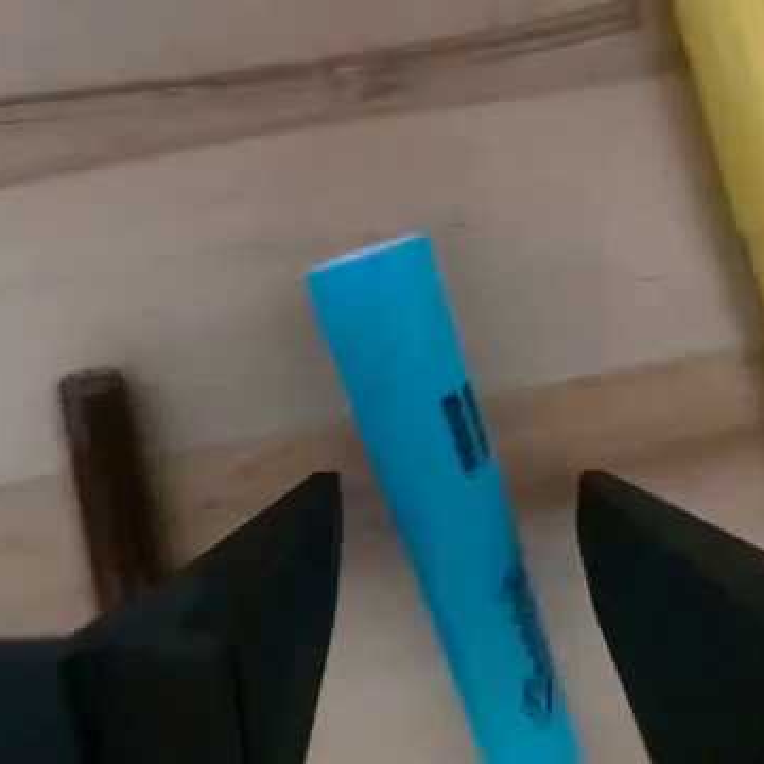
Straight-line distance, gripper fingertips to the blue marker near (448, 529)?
about 0.016 metres
